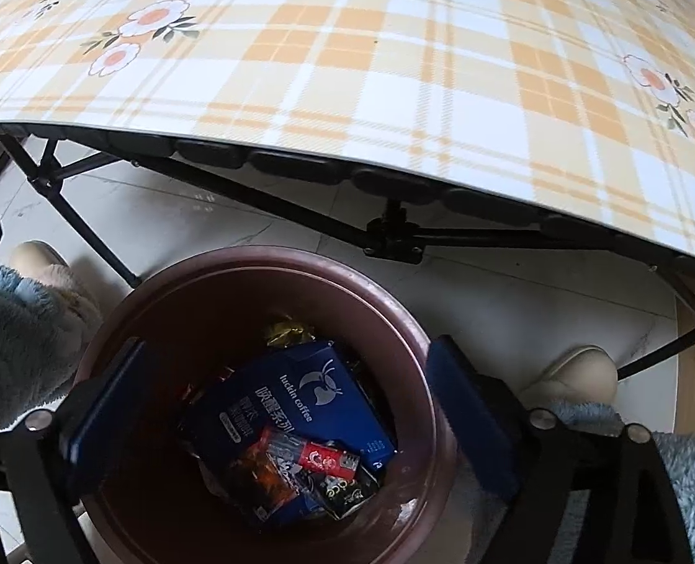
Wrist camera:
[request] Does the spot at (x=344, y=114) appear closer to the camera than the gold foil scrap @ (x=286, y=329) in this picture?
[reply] Yes
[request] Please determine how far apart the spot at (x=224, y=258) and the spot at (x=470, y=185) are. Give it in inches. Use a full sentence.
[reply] The spot at (x=470, y=185) lies at a distance from the spot at (x=224, y=258) of about 7.9 inches.
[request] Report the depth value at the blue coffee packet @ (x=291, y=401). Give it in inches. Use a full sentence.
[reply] The z-distance from the camera to the blue coffee packet @ (x=291, y=401) is 12.2 inches.
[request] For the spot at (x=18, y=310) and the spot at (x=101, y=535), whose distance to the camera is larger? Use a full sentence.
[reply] Measured from the camera, the farther of the spot at (x=18, y=310) and the spot at (x=101, y=535) is the spot at (x=18, y=310).
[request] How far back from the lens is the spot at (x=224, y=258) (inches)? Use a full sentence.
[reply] Looking through the camera, the spot at (x=224, y=258) is about 10.3 inches away.
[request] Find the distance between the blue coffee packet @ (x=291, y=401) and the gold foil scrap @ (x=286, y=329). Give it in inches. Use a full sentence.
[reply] Going straight from the blue coffee packet @ (x=291, y=401) to the gold foil scrap @ (x=286, y=329) covers 2.9 inches.
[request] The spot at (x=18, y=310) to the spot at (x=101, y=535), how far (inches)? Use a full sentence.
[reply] In the real scene, the spot at (x=18, y=310) and the spot at (x=101, y=535) are separated by 11.6 inches, point to point.
